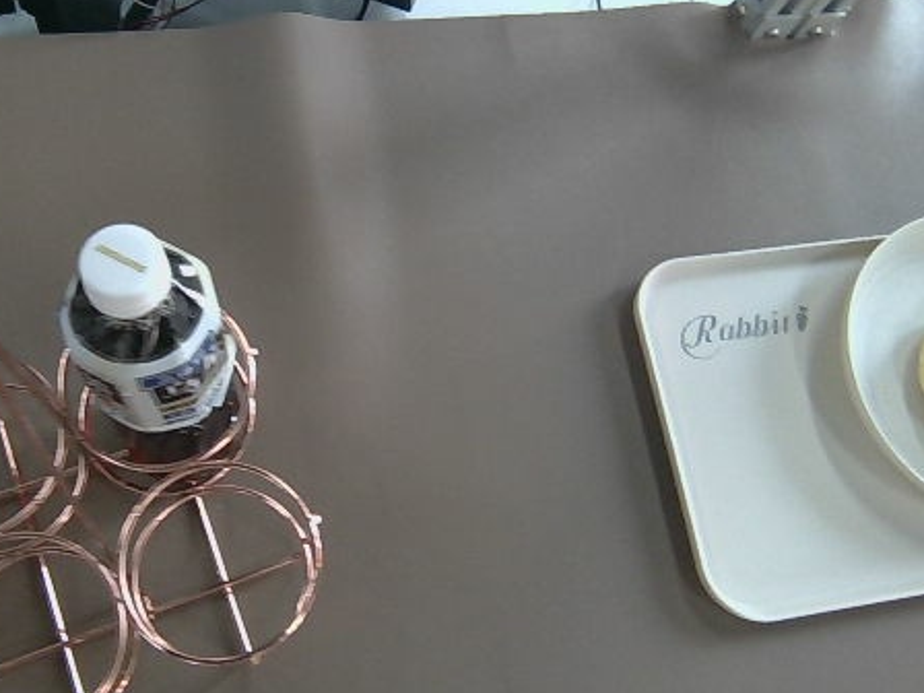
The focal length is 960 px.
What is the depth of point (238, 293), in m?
0.569
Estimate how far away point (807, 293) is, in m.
0.605
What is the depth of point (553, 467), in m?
0.557
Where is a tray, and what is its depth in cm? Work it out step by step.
Pixel: (807, 522)
Opposite edges: (771, 248), (858, 605)
Size in pixels = sqrt((858 - 771)^2 + (605 - 248)^2) = 367 px
Actual size: about 22.2 cm
Depth = focal length * actual size / size in pixels = 960 * 22.2 / 367 = 58.1 cm
